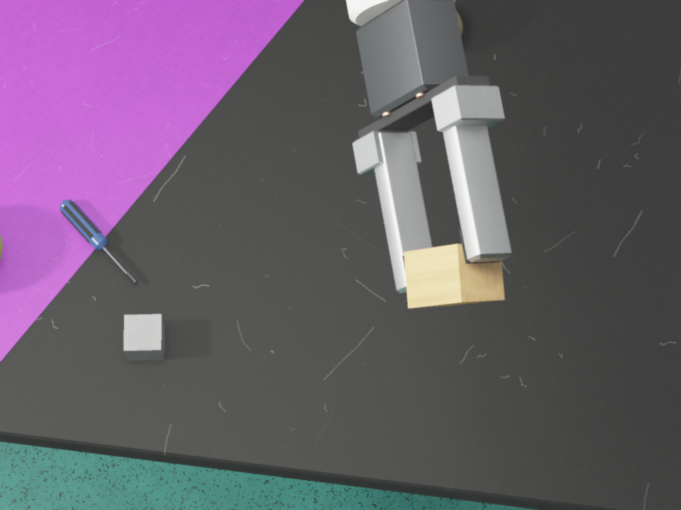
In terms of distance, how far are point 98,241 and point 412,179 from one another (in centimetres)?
40.9

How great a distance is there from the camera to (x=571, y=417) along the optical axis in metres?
1.502

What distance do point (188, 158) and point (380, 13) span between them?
1.374 ft

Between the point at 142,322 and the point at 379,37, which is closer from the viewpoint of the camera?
the point at 379,37

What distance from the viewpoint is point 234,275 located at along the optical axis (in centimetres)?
153.8

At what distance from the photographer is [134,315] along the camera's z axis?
150.0 centimetres

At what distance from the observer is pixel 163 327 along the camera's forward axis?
151.6 centimetres

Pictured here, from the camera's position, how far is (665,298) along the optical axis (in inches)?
60.25

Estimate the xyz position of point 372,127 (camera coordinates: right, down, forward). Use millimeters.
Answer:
(19, -74, 1194)

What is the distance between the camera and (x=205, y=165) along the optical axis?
1.566 meters

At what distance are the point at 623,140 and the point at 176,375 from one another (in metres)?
0.385

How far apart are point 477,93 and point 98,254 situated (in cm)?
49.6

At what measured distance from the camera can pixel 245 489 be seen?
7.720 ft

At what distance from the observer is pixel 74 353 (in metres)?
1.519

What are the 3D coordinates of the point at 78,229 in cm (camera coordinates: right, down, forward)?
(-19.7, -1.9, 154.0)

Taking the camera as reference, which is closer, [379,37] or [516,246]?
[379,37]

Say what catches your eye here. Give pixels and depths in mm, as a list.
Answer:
- cube [144,337]: 1494 mm
- block [450,278]: 1131 mm

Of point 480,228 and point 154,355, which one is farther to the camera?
point 154,355
